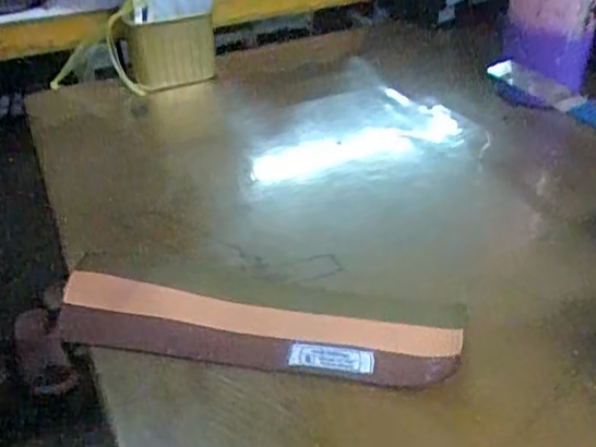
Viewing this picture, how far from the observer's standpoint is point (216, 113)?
0.810 m

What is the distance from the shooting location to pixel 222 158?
78.6cm

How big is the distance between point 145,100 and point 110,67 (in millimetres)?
64

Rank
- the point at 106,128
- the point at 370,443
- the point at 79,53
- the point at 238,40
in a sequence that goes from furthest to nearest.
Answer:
the point at 238,40 → the point at 106,128 → the point at 79,53 → the point at 370,443

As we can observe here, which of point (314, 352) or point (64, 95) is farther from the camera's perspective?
point (64, 95)

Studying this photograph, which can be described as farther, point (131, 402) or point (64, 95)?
point (64, 95)

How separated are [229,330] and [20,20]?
488 mm

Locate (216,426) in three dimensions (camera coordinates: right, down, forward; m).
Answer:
(-0.050, 0.126, 0.393)

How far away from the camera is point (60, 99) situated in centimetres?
77.6

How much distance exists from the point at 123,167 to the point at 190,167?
10.2cm

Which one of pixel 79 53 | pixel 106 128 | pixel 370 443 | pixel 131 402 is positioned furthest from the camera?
pixel 106 128

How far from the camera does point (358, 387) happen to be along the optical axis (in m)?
0.407

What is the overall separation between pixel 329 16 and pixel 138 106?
287 mm

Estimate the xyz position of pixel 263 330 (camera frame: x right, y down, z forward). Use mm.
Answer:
(-24, 76, 451)

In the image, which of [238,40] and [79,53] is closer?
[79,53]

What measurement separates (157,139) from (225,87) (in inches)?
4.44

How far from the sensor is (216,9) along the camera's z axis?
2.548 ft

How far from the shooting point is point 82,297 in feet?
1.552

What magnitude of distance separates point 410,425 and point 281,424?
0.079 meters

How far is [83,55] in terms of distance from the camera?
73.3cm

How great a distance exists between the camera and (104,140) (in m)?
0.820

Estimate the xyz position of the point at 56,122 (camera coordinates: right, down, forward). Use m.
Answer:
(-0.303, -0.127, 0.795)

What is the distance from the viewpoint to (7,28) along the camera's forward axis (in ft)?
2.419
